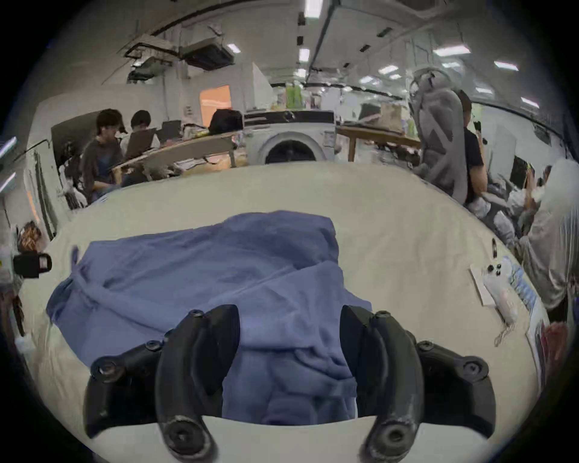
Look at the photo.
Question: What's the length of the vector from the spot at (219, 245) to the spot at (365, 182)? I need it in centimeters.
Answer: 50.5

Question: Which has the lower depth value, the spot at (219, 245) or the spot at (286, 174)?
Answer: spot at (219, 245)

Question: camera to the spot at (296, 282) distance pls
I need it in centimeters.
Answer: 18.0

Question: The spot at (260, 118) vs the spot at (245, 193): how much deeper into the scene is the first? I need it in centimeters.
Answer: 43.7

